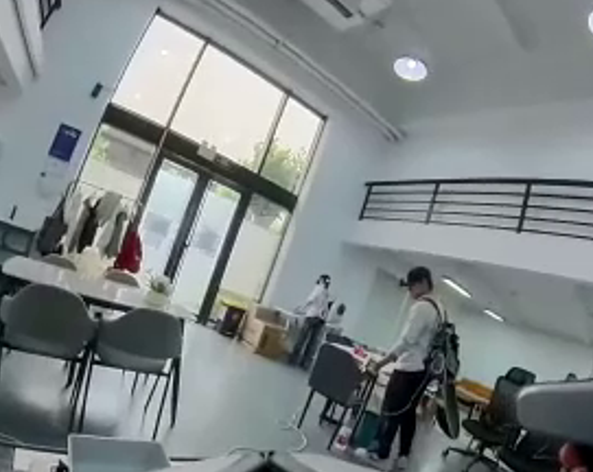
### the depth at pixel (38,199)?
approx. 3.625 meters

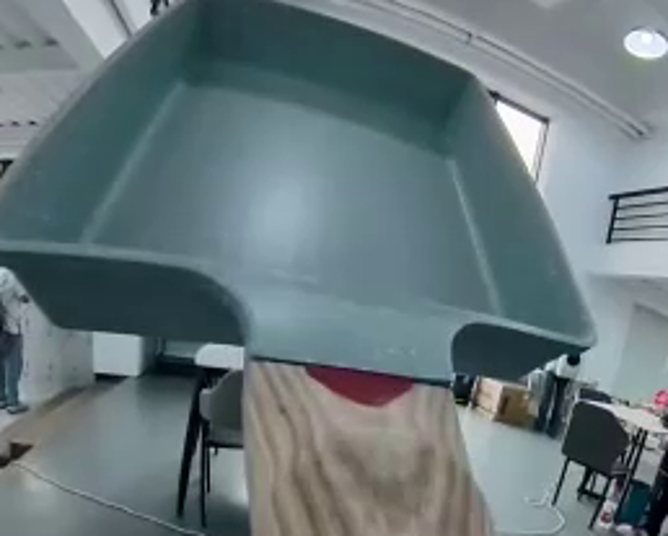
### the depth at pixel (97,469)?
approx. 1.978 meters

